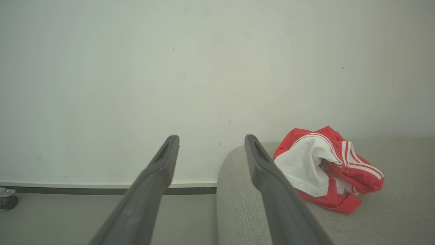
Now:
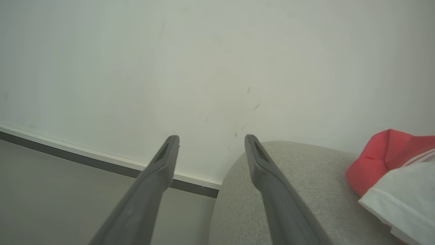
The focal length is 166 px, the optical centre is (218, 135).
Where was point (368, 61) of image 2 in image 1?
[293, 80]
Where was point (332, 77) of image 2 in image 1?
[273, 96]
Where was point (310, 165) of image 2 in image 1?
hidden
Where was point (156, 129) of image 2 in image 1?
hidden
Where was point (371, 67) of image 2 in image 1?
[296, 83]
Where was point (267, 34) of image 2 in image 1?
[223, 82]
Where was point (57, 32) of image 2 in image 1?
[84, 114]
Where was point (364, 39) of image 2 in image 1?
[285, 68]
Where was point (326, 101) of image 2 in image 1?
[274, 111]
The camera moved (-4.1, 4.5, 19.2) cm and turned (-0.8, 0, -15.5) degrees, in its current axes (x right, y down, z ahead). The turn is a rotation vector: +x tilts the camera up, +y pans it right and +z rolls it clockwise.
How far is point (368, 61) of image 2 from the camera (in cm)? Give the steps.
Same point in image 1: (293, 80)
Lens distortion: too large to triangulate
Depth by eye ≈ 34.8 cm
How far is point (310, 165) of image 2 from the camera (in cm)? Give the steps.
Same point in image 1: hidden, so can't triangulate
Depth by eye ≈ 20.7 cm
